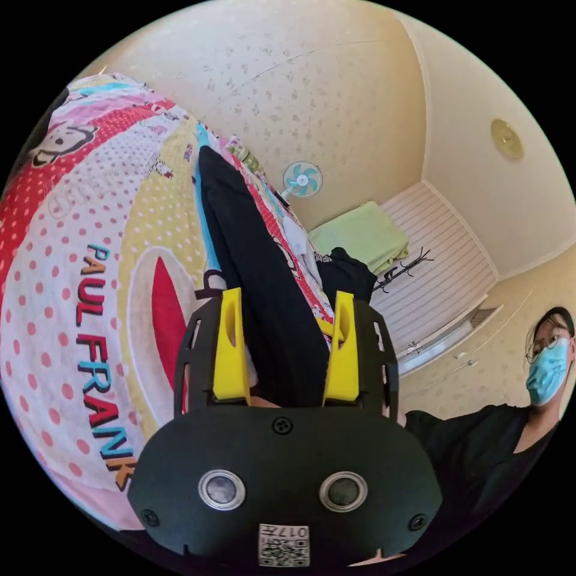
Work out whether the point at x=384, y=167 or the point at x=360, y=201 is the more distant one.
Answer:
The point at x=360, y=201.
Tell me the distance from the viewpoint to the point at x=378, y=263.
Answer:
Approximately 2.39 m.
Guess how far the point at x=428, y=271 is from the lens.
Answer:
Approximately 2.21 m.
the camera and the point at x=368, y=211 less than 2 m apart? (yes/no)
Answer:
No.
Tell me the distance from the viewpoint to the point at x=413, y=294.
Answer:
Approximately 2.29 m.
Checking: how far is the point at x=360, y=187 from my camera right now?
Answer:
Approximately 2.17 m.
